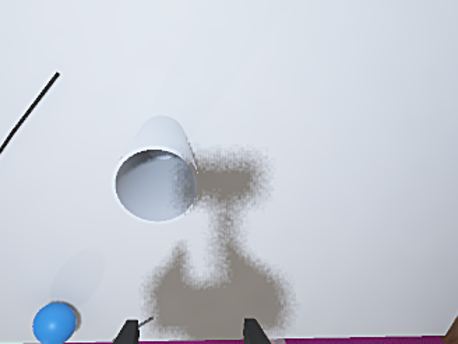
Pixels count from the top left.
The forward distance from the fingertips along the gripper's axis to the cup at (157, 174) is 0.218 metres.
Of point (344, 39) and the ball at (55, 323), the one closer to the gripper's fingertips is point (344, 39).
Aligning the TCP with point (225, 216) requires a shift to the right.
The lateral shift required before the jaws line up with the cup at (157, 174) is 0.032 metres left.
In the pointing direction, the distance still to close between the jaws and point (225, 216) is 0.253 metres.
